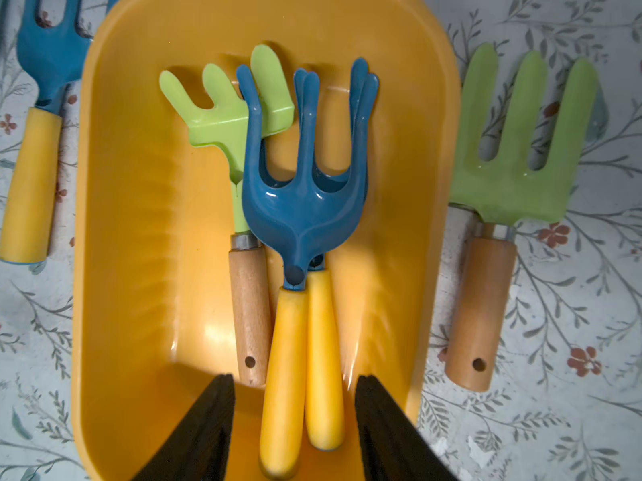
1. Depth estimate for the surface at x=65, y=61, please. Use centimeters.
17.5
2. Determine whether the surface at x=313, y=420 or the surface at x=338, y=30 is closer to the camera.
surface at x=338, y=30
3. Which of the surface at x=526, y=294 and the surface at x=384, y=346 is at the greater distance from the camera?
surface at x=526, y=294
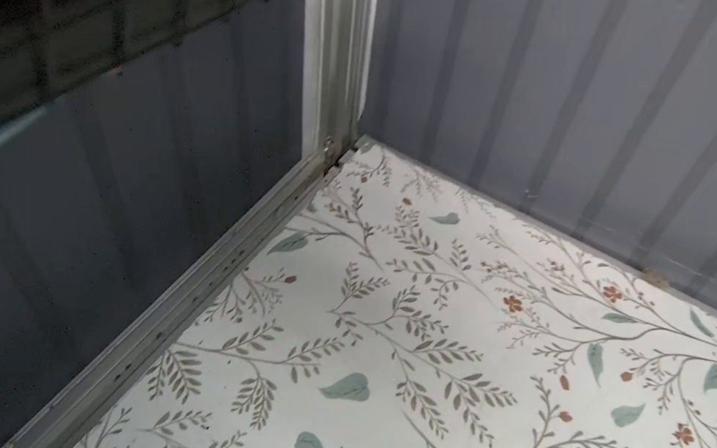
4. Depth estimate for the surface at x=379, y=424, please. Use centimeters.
31.0
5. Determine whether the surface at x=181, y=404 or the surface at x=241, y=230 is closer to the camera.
surface at x=181, y=404
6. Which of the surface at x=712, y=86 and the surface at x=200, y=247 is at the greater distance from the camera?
surface at x=200, y=247
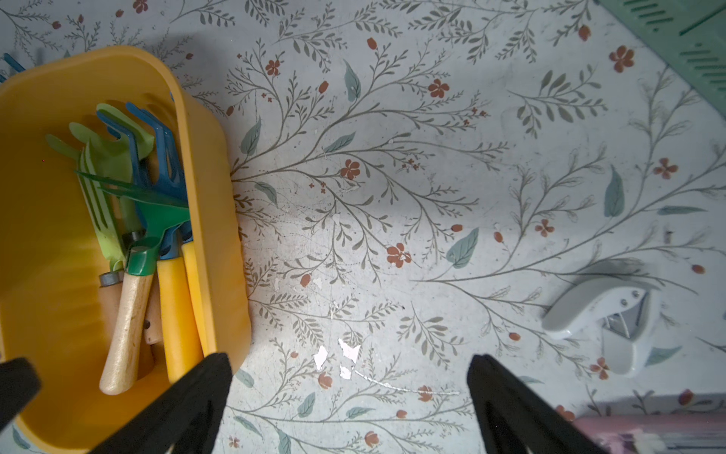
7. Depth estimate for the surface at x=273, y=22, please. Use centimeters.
22.5
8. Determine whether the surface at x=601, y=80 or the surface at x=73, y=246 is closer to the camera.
surface at x=601, y=80
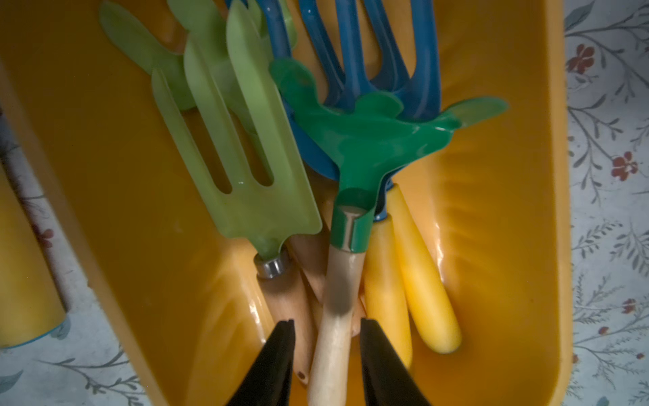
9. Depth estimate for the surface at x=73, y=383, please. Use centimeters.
15.1
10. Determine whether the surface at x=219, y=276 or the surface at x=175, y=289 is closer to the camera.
surface at x=175, y=289
